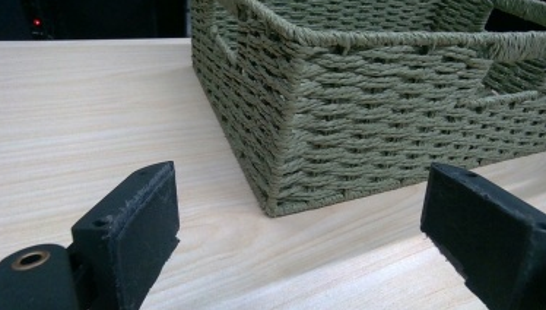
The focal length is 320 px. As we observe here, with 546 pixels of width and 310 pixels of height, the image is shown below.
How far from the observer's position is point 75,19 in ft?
3.420

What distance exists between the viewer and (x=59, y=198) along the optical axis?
0.699 ft

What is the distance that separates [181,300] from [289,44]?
14.6 centimetres

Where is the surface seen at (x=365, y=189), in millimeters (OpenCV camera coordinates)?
(70, 26, 240)

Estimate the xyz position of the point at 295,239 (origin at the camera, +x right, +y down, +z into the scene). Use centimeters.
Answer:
(1.5, 5.6, 20.9)

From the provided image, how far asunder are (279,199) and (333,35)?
106mm

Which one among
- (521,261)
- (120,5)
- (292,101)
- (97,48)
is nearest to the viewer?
(521,261)

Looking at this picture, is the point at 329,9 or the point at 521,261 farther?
the point at 329,9

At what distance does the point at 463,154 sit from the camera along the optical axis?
0.879 feet

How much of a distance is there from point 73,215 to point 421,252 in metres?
0.231

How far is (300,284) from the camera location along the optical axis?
184 mm

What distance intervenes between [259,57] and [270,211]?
0.100 metres

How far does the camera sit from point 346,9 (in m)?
0.424

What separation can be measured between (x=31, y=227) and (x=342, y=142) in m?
0.200

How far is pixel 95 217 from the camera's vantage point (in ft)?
0.224

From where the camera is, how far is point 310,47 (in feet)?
0.513

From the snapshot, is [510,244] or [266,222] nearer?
[510,244]

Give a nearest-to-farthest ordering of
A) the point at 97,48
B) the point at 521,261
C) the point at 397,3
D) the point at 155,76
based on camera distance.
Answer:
1. the point at 521,261
2. the point at 155,76
3. the point at 97,48
4. the point at 397,3

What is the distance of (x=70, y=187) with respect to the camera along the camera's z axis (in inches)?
8.69

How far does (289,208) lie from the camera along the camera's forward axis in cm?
21.9

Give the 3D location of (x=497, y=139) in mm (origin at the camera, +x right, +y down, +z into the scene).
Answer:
(197, -13, 276)

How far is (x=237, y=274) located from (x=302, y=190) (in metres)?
0.068

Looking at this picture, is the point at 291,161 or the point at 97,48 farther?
the point at 97,48
